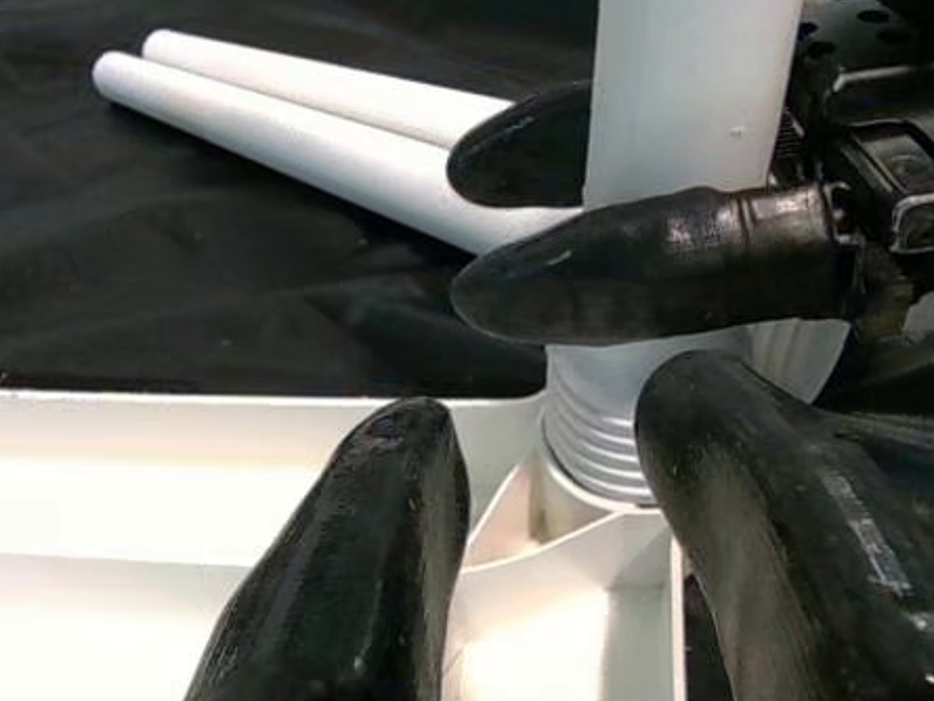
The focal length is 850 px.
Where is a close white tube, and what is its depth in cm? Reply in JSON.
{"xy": [385, 173], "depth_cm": 31.1}
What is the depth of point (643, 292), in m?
0.147
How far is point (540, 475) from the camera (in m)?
0.202
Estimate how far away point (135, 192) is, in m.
0.338
